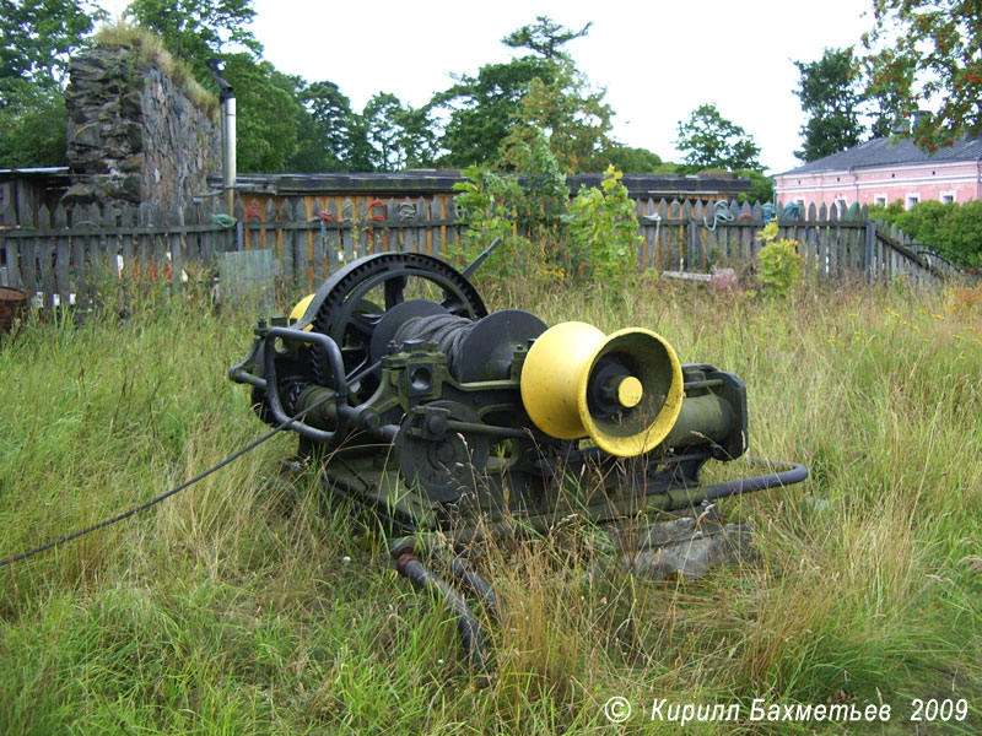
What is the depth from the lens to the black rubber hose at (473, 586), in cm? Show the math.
Edges: (451, 559), (498, 609)
Physical size across the view ≈ 23.7 cm
Size in pixels = √((498 − 451)² + (609 − 559)²) = 69 px
Focal length ≈ 940 px
Distance from the camera = focal length × physical size / size in pixels = 940 × 23.7 / 69 = 322.9 cm
